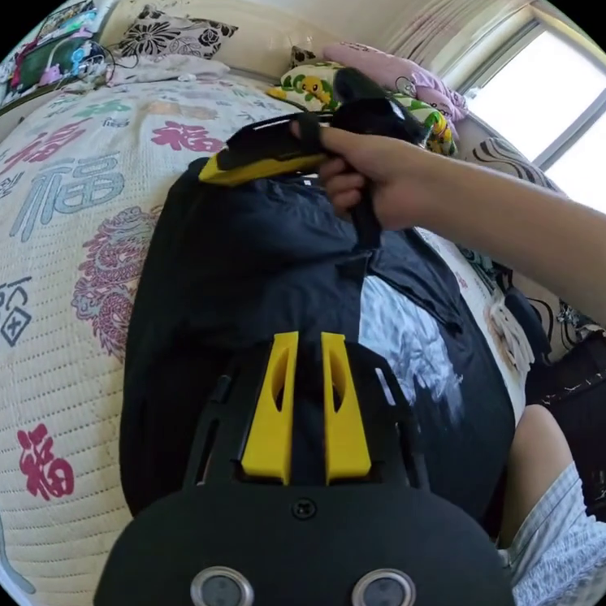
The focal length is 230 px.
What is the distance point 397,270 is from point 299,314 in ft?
0.820

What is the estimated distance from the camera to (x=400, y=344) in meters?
0.321

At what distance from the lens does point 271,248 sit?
0.300m

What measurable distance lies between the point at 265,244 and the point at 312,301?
9.9 cm

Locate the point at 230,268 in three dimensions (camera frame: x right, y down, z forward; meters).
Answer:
(-0.082, -0.040, 0.253)

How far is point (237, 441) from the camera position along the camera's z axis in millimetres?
63

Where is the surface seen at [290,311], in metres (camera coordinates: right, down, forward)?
(-0.014, 0.010, 0.261)

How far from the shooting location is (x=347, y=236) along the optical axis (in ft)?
1.326

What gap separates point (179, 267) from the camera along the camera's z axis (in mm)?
227

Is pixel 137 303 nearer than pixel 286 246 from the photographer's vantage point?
Yes

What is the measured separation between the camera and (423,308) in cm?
40.1

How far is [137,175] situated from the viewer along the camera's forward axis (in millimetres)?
286

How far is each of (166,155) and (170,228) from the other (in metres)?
0.235

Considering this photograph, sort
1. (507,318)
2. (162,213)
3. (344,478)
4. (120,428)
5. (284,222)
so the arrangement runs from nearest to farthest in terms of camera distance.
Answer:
(344,478) → (120,428) → (162,213) → (284,222) → (507,318)

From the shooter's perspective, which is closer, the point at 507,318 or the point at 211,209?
the point at 211,209

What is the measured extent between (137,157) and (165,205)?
18.0 cm

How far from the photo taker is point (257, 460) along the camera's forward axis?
0.192ft

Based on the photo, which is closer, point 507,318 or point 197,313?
point 197,313

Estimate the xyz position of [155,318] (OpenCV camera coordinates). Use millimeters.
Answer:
(-139, 12, 190)

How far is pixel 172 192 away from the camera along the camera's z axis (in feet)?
0.935

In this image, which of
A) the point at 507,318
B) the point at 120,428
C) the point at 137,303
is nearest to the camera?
the point at 120,428

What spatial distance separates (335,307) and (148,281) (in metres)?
0.223

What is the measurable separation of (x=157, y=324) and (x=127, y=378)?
57mm
